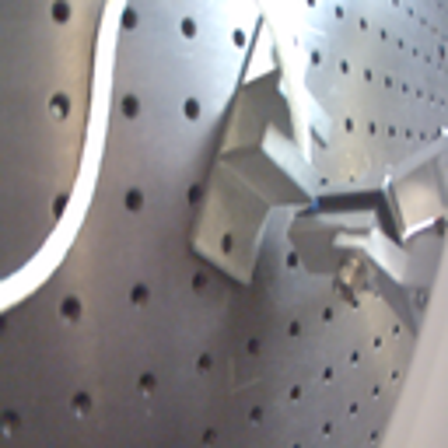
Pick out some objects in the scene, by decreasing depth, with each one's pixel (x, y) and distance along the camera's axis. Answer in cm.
- metal bracket: [257, 169], 13.3 cm
- white cable: [50, 257], 10.2 cm

